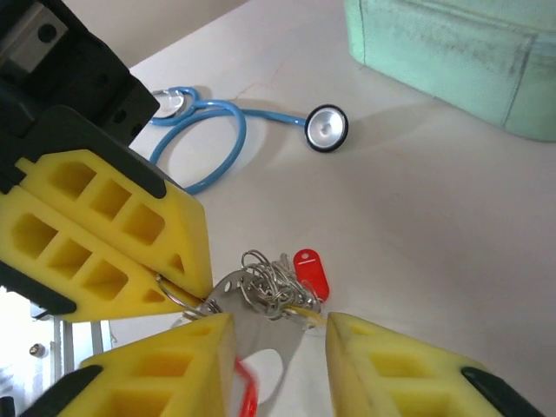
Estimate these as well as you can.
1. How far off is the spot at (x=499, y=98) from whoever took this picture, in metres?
0.269 metres.
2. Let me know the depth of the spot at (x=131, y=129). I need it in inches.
5.9 inches.
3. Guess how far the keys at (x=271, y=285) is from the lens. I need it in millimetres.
129 millimetres.
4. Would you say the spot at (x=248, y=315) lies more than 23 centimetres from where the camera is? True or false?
False.
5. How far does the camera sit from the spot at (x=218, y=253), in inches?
12.3 inches.
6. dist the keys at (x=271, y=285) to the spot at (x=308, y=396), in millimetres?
146 millimetres.
